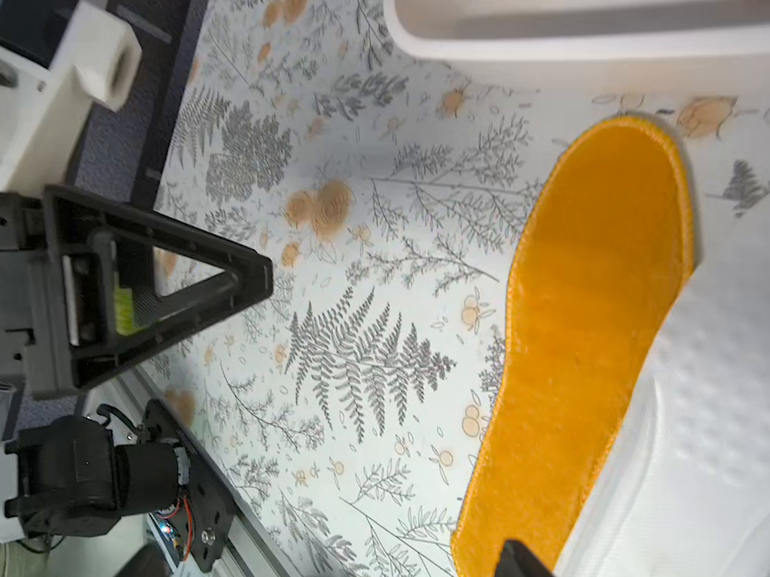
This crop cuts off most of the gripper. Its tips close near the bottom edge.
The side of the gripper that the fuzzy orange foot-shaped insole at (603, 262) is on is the right.
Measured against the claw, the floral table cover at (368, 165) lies right.
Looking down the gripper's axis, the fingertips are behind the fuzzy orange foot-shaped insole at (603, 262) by 15 cm.
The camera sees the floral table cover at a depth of 35 cm.
